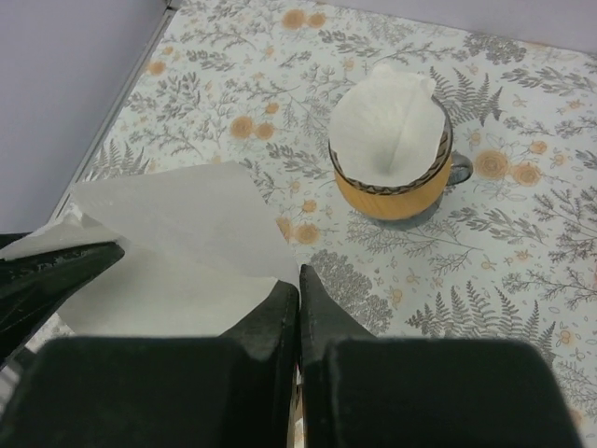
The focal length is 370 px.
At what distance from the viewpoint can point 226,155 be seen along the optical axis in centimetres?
56.5

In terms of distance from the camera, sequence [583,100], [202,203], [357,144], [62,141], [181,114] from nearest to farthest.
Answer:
[202,203], [357,144], [583,100], [181,114], [62,141]

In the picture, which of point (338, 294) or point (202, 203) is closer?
point (202, 203)

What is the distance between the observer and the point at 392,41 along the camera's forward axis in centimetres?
53.5

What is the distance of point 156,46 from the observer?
2.216 feet

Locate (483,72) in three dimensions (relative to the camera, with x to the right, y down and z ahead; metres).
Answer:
(0.245, -0.210, 0.488)

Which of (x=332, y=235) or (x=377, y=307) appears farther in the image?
(x=332, y=235)

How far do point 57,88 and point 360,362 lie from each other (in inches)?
30.10

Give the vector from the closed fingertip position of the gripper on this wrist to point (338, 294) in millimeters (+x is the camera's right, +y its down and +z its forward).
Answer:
(48, 66, 320)

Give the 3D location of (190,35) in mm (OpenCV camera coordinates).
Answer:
(-199, -344, 646)

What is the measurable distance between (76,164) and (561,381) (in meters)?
0.828

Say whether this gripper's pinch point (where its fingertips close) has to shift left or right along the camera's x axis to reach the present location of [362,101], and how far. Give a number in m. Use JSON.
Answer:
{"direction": "right", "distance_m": 0.059}

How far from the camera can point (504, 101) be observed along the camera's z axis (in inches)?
18.56

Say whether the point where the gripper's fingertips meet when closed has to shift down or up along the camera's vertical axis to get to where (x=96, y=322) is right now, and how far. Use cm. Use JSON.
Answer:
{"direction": "down", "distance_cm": 2.2}

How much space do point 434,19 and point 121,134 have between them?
0.535 metres

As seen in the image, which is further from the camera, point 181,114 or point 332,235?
point 181,114

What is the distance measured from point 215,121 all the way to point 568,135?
489mm

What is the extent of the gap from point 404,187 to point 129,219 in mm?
234

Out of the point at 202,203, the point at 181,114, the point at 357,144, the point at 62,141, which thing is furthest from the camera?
the point at 62,141

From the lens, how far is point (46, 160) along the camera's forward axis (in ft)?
2.124

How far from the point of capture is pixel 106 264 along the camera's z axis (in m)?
0.150

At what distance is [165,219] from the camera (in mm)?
147

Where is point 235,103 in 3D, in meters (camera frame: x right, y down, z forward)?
(-0.107, -0.200, 0.584)

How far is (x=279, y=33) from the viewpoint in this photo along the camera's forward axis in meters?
0.595

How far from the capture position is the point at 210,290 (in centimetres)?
15.1

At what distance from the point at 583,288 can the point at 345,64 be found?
424 mm

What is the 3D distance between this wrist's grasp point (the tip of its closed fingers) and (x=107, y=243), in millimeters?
81
